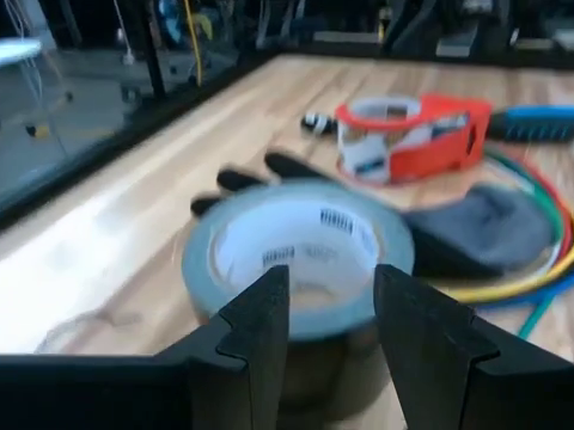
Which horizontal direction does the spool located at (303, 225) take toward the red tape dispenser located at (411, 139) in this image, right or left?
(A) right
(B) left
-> A
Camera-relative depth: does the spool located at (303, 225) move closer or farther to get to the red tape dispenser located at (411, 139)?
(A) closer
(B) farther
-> B
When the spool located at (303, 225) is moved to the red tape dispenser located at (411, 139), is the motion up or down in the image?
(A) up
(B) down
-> A
